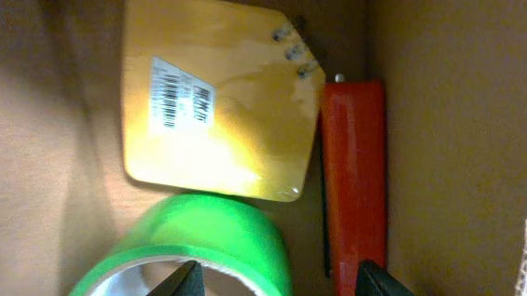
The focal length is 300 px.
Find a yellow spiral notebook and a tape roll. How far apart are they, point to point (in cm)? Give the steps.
Yellow spiral notebook: pixel (223, 74), depth ≈ 11.9 cm
Tape roll: pixel (209, 229), depth ≈ 11.9 cm
Difference in the image plane ≈ 6.1 cm
Depth difference = 11.9 − 11.9 = 0.0 cm
Distance = √(difference in the image plane² + depth difference²) = √(6.1² + 0.0²) = 6.1 cm
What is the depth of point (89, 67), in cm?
13.2
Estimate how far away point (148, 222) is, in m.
0.128
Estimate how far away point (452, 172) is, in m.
0.069
